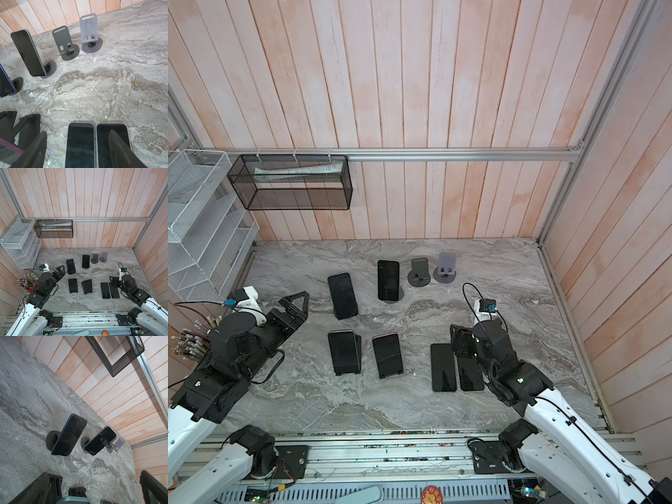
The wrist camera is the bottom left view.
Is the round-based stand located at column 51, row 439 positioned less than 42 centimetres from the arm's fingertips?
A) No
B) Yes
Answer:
B)
